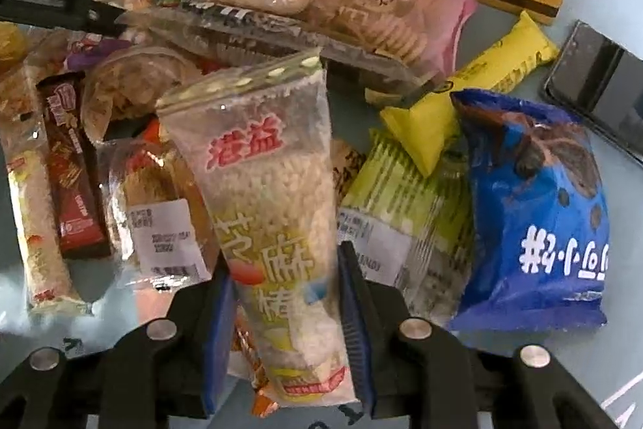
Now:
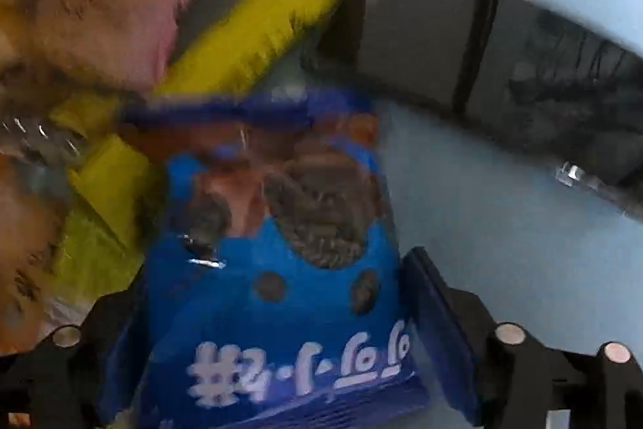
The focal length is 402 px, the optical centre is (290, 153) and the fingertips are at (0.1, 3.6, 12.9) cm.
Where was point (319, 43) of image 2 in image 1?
[551, 78]
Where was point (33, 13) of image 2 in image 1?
out of view
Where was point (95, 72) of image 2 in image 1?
[398, 47]
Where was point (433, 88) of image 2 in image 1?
[609, 119]
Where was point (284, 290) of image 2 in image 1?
[568, 202]
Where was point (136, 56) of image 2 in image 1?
[435, 49]
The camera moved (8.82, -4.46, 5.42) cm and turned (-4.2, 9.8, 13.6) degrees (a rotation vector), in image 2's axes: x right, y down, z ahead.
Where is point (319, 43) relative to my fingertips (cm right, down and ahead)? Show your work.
Match in image 1: (551, 78)
Lens distortion: too large to triangulate
Estimated depth ~ 15.4 cm
Right of the camera = (x - centre x) * depth / focal length = (319 - 290) * 15.4 / 402 = 1.1 cm
Down from the camera = (y - centre y) * depth / focal length = (43 - 153) * 15.4 / 402 = -4.2 cm
Offset = (right, down, depth) - fingertips = (1.1, -4.2, 15.4) - (0.1, 3.6, 12.9) = (1.0, -7.8, 2.5) cm
Between the fingers? no
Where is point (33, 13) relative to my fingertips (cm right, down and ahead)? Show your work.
Match in image 1: out of view, so can't triangulate
Estimated depth ~ 17.2 cm
Right of the camera ~ -13.7 cm
Down from the camera ~ -7.5 cm
Offset = (right, down, depth) - fingertips = (-13.7, -7.5, 17.2) - (0.1, 3.6, 12.9) = (-13.8, -11.1, 4.3) cm
Between the fingers? no
